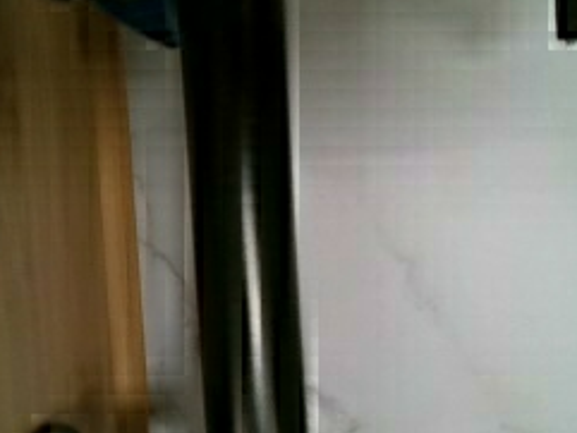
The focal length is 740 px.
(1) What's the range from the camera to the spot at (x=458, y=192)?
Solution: 23.0 centimeters
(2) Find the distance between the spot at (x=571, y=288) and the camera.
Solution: 23.1 centimeters
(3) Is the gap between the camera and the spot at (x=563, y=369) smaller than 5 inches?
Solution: No
